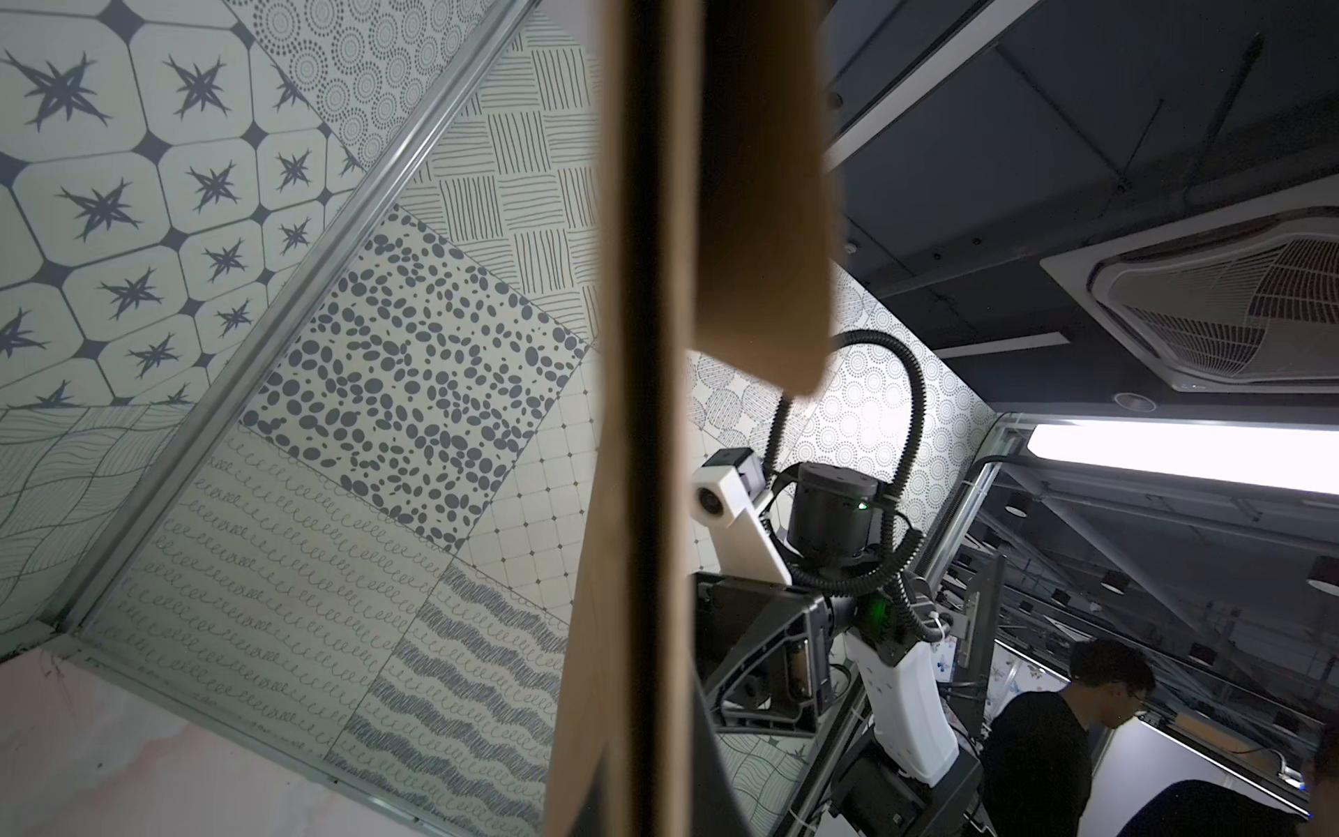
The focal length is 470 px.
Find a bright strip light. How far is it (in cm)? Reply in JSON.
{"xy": [1178, 451], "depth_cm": 59.1}
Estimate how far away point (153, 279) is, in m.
0.423
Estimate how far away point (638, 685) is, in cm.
8.0
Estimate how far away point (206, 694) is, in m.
0.597
